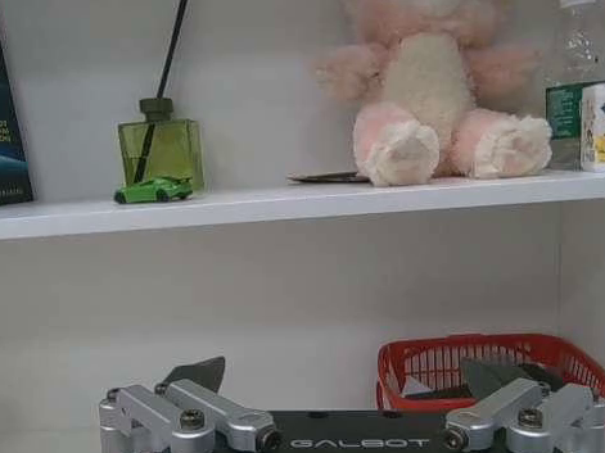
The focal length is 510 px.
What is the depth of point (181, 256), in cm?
69.4
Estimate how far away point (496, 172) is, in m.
0.47
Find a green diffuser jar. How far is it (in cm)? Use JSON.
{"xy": [159, 146], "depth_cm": 62.7}
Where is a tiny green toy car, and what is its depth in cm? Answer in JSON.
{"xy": [159, 189], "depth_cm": 48.6}
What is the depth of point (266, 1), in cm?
62.5
